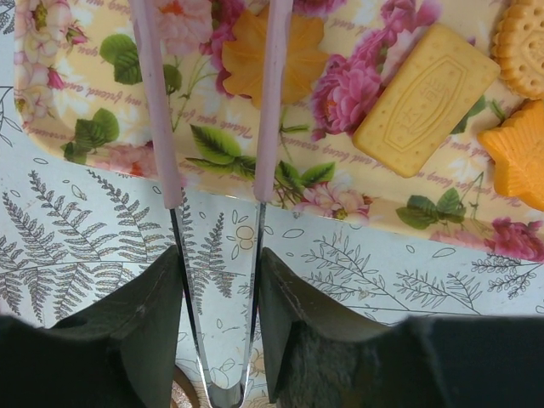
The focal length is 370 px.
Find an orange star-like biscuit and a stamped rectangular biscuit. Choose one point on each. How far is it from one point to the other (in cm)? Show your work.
Orange star-like biscuit: pixel (535, 155), depth ~ 15.4 cm
Stamped rectangular biscuit: pixel (444, 76), depth ~ 14.8 cm
Offset in the image plane ~ 5.2 cm
Depth offset = 15.4 - 14.8 = 0.6 cm
Straight-line distance = sqrt(offset in the image plane**2 + depth offset**2) = sqrt(5.2**2 + 0.6**2) = 5.2 cm
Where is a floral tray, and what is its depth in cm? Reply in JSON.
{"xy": [79, 89], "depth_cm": 16.3}
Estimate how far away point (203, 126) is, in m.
0.167
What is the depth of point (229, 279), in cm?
19.7
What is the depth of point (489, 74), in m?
0.146
